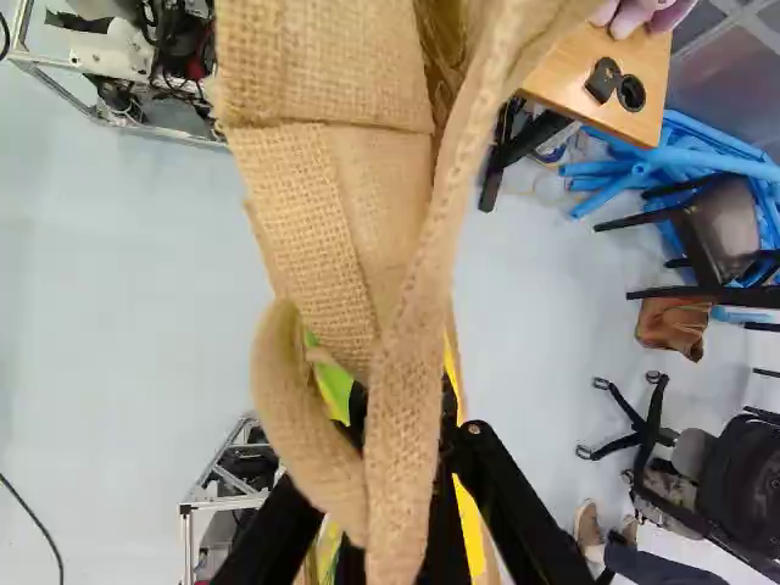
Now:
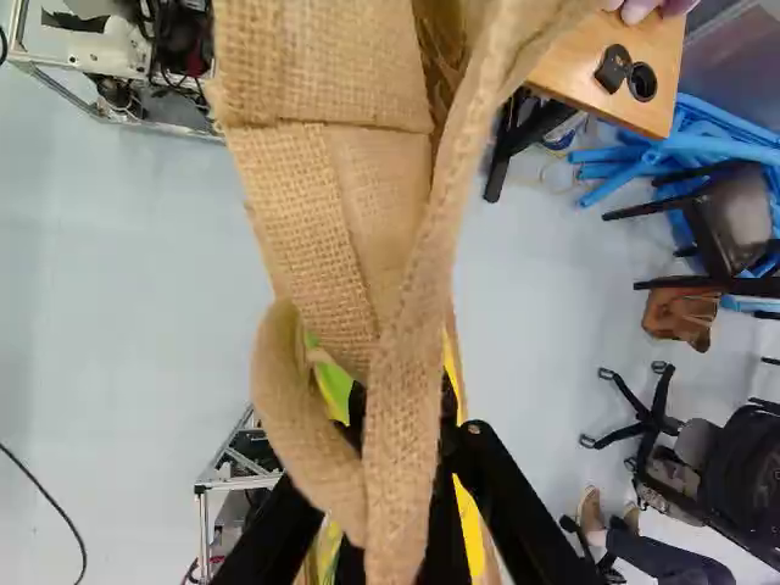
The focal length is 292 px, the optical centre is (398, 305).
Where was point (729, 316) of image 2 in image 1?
[720, 327]
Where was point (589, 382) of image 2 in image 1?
[584, 392]
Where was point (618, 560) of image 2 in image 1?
[617, 575]
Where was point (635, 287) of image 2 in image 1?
[628, 296]
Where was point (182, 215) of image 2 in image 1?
[177, 218]
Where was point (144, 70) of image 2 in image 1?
[146, 72]
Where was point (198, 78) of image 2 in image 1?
[199, 82]
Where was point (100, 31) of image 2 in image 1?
[103, 32]
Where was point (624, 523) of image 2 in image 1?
[622, 537]
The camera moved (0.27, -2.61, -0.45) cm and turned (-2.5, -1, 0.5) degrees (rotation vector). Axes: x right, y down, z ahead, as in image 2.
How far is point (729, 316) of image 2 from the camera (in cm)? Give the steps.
In image 1: (720, 327)
Lens distortion: too large to triangulate
Depth ≈ 172.9 cm
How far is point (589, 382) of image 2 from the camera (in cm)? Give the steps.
In image 1: (584, 392)
Lens distortion: small
Corrected for the turn = (584, 392) rotated by (2.5, 1, -0.5) degrees = (590, 378)
Parallax in y = 378 - 382 = -4 px, too small to triangulate
Depth ≈ 153.9 cm
